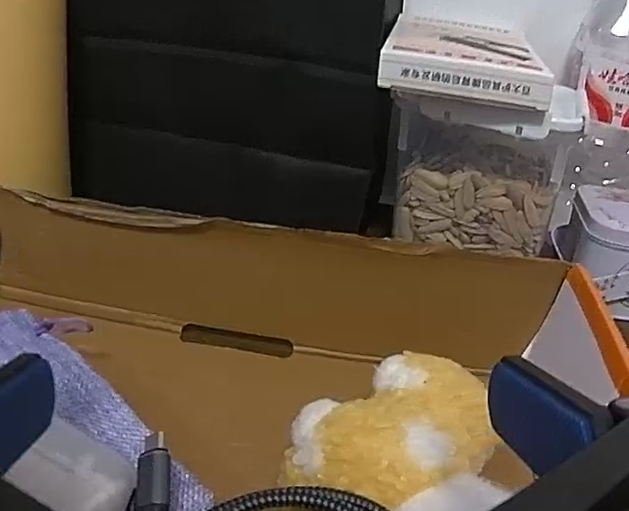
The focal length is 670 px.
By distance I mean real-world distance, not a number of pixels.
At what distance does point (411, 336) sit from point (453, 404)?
101mm

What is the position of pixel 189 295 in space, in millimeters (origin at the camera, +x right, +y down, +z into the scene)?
(-64, 21, 340)

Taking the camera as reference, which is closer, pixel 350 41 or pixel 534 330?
pixel 534 330

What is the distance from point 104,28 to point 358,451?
353 millimetres

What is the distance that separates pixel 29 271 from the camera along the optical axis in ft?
1.135

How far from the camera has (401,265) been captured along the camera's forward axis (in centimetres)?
31.6

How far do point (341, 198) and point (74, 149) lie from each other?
203 millimetres

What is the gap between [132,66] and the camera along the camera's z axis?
0.435 meters

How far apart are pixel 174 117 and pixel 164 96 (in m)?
0.016

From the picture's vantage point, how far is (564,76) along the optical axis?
18.65 inches

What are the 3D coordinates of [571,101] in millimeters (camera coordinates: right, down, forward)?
(156, -90, 375)

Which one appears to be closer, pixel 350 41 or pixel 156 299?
pixel 156 299

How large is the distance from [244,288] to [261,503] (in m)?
0.152

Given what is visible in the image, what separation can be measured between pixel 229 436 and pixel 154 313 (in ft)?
0.301

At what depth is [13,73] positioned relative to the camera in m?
0.336

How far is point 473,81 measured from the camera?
34.5 cm

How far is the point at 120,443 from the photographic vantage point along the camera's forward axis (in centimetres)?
23.2

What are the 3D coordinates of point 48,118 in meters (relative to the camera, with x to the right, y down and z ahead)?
(-0.160, -0.081, 0.374)

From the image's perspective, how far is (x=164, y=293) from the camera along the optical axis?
1.118 feet

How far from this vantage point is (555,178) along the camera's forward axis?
39.2 centimetres

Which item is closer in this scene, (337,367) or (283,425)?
(283,425)

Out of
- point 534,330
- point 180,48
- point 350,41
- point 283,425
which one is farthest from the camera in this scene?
point 180,48

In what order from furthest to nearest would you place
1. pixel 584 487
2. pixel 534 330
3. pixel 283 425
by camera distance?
pixel 534 330 → pixel 283 425 → pixel 584 487
